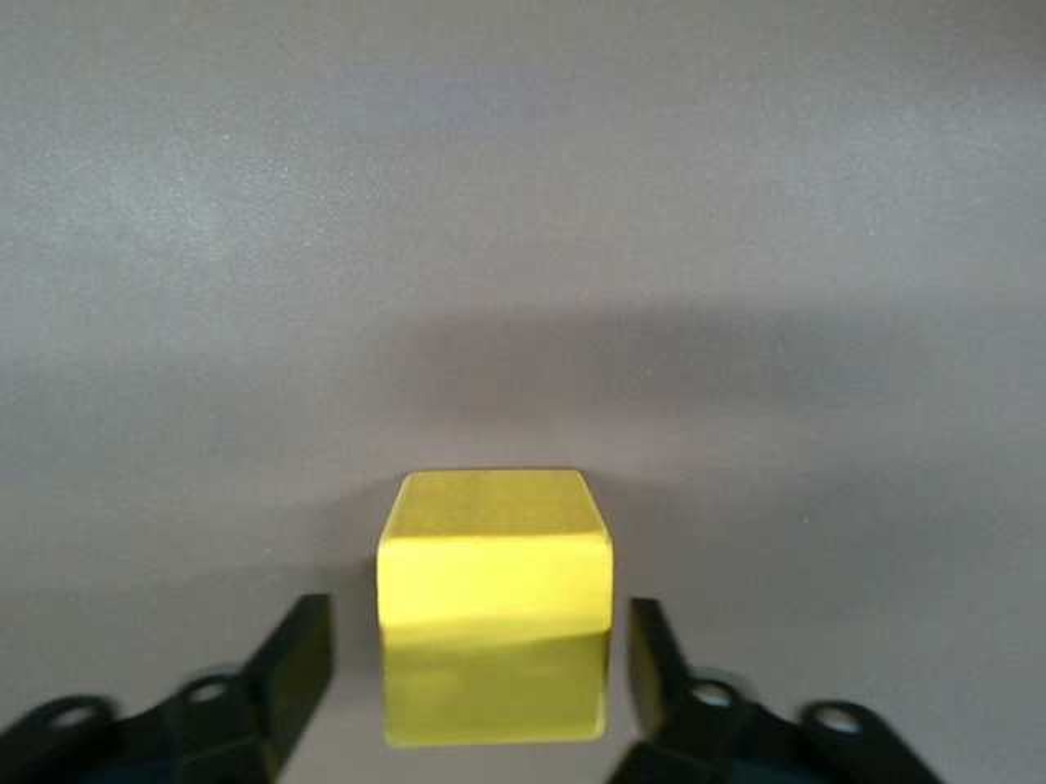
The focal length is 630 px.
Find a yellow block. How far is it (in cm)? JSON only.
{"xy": [496, 559], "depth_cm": 13.2}
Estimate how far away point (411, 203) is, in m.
0.165
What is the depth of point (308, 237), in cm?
16.4
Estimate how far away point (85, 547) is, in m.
0.175
